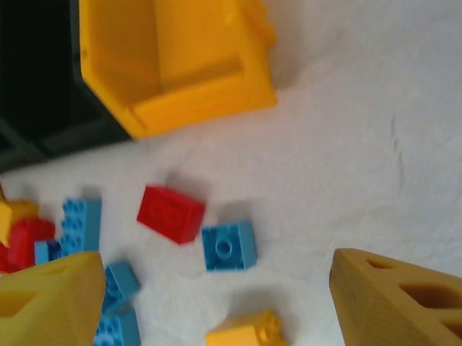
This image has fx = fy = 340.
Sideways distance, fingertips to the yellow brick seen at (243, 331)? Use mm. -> Something like 19 mm right.
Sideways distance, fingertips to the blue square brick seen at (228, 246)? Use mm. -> Something like 10 mm right.
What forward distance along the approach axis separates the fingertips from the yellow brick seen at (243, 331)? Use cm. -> It's 6.7 cm.
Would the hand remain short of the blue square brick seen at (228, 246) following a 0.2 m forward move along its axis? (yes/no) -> no
